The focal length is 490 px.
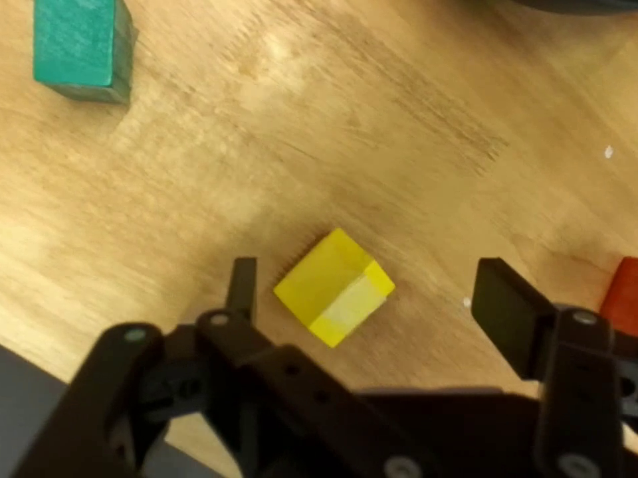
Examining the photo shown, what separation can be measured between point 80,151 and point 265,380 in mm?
172

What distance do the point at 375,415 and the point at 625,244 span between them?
0.826ft

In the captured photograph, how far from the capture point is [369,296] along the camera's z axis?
21.2cm

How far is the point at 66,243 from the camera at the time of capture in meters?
0.218

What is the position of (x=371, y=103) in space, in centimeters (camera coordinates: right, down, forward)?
(2.5, -6.5, 23.7)

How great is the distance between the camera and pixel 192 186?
22.5 cm

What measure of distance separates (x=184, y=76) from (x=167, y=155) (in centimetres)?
3.7

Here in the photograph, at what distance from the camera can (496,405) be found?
95mm

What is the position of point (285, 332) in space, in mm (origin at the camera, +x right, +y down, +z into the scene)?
(-17, 47, 244)

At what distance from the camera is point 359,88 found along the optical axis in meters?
0.235

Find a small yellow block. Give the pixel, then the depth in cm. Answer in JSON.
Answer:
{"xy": [333, 289], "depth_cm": 20.9}

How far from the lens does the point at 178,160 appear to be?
22.3 cm

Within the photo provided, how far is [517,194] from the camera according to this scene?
0.259m

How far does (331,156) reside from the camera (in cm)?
23.6

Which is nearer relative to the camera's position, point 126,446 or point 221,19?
point 126,446

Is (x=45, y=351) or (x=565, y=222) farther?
(x=565, y=222)

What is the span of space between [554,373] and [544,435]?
22 mm
